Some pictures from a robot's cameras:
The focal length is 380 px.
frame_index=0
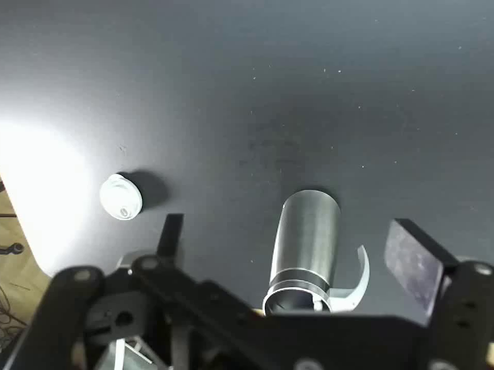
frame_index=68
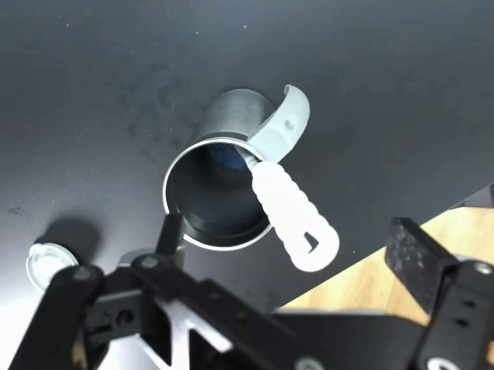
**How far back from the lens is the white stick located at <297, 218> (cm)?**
17.3

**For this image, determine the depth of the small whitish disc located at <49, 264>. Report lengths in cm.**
54.9

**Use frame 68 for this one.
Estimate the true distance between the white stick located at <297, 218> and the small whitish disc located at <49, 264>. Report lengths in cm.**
50.6

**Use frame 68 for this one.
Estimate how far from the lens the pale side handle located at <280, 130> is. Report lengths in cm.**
25.9

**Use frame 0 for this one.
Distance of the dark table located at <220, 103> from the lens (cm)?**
60.3

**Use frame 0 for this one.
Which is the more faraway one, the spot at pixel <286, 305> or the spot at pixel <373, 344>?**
spot at pixel <286, 305>

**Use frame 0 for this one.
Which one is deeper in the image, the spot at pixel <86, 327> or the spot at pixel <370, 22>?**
spot at pixel <370, 22>

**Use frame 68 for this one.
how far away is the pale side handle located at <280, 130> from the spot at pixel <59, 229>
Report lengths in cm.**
42.9

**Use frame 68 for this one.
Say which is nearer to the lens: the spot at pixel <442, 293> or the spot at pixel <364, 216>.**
spot at pixel <442, 293>

